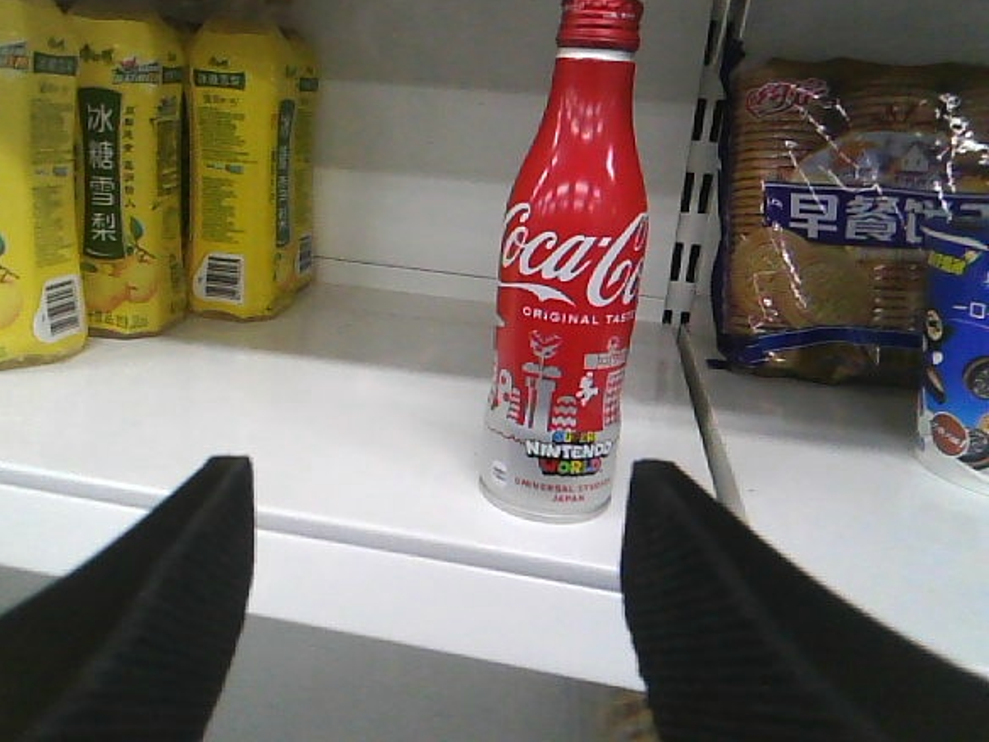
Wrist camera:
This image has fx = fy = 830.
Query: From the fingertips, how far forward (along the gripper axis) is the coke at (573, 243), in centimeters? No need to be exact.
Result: Close to 17 cm.
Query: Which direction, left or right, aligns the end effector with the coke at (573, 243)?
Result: The coke at (573, 243)? right.
